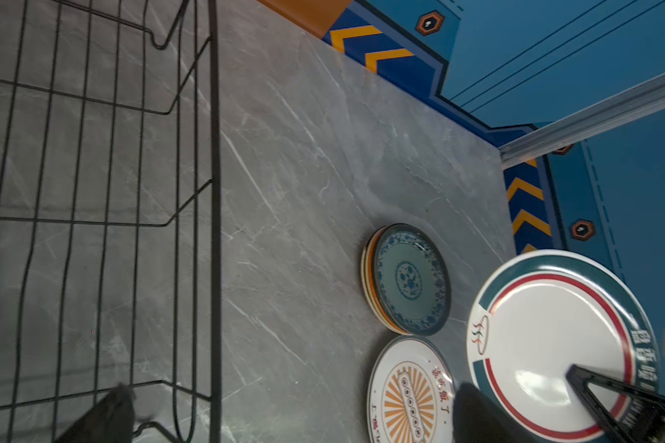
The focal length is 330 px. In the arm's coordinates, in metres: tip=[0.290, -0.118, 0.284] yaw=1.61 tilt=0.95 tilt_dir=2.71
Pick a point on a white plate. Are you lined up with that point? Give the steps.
White plate: pixel (409, 404)
Spot straight below the gripper: (135, 363)
Offset right in the picture ≈ 0.356 m
Offset up in the picture ≈ -0.060 m
Picture right, in the arm's axes = (cos(yaw), sin(yaw)) = (cos(1.61), sin(1.61)) = (-0.039, 0.999)
Picture up, in the arm's axes = (-sin(yaw), cos(yaw)) = (-0.999, -0.039)
Move = offset right · picture right + offset up · picture up = 0.356 · (-0.039, 0.999) + (-0.060) · (-0.999, -0.039) = (0.046, 0.358) m
Target = tip + move = (0.290, -0.118) + (0.046, 0.358) = (0.336, 0.240) m
Length of the move = √(0.046² + 0.358²) = 0.361 m
Lined up (within 0.02 m)? 0.361 ≥ 0.02, so no
